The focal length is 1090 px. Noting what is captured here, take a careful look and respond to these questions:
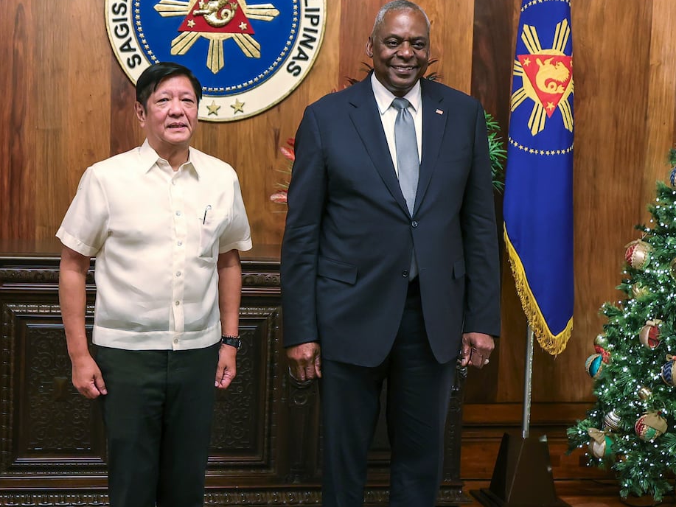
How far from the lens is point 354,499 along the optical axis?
115 inches

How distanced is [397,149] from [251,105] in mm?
1504

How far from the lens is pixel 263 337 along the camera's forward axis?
3820mm

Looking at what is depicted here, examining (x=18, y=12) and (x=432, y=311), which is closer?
(x=432, y=311)

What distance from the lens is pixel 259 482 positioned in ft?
12.6

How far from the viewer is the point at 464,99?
295 cm

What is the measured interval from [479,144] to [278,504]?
5.24 feet

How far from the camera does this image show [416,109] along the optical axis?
2.91m

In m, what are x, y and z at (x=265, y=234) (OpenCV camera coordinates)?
(-0.29, -0.07, 4.33)

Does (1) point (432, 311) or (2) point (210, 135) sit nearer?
(1) point (432, 311)

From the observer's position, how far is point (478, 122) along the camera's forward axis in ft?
9.67

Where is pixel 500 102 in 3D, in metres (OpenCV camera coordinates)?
(0.67, -0.62, 4.53)

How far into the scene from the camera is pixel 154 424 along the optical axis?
8.54ft

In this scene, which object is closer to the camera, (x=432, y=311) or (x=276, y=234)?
(x=432, y=311)

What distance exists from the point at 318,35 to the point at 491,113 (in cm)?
78

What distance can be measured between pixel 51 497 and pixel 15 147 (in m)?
1.33

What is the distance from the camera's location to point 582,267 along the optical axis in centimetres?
470

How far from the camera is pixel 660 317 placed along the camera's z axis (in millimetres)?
4058

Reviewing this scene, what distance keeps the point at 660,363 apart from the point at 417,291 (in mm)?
1575

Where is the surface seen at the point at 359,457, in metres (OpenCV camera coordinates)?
(0.06, 0.55, 2.91)

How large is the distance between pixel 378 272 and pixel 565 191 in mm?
1490
